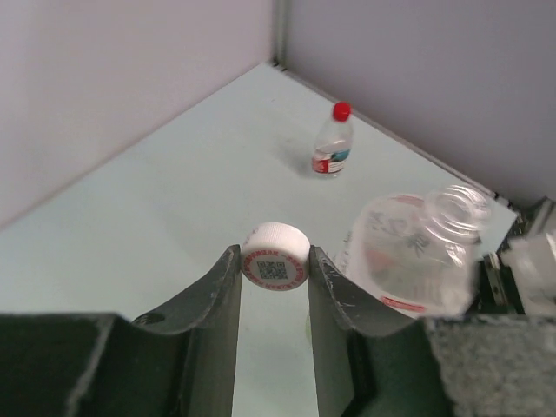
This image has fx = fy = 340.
> Could a hand that only just wraps around the white bottle cap @ (274,251) manage to wrap around the small bottle @ (334,138)?
No.
> If the gripper always grabs whichever remaining object is closest to the camera, would it grab the small bottle @ (334,138) earlier than the white bottle cap @ (274,251)?
No.
> Moving at the same steady speed straight from the camera, which could the gripper reach last, the small bottle @ (334,138) or the white bottle cap @ (274,251)?
The small bottle.
